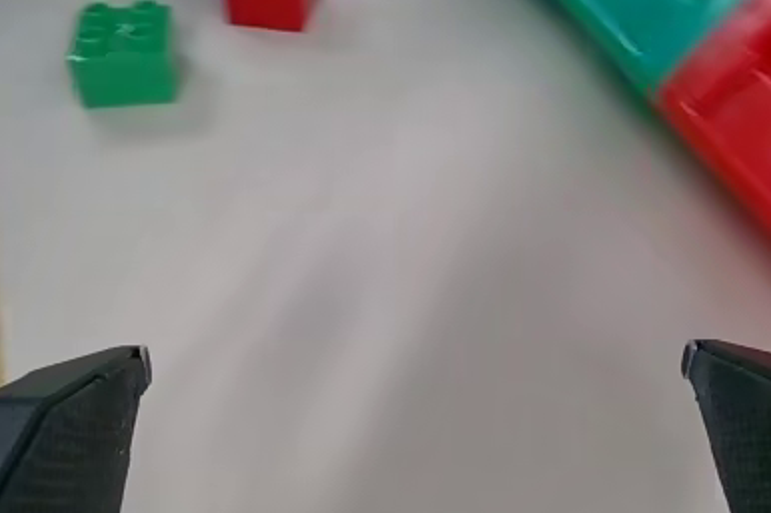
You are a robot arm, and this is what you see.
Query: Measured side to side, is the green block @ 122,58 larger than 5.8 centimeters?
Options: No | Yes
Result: No
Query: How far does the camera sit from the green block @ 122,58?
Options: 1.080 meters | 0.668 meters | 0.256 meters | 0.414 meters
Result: 0.256 meters
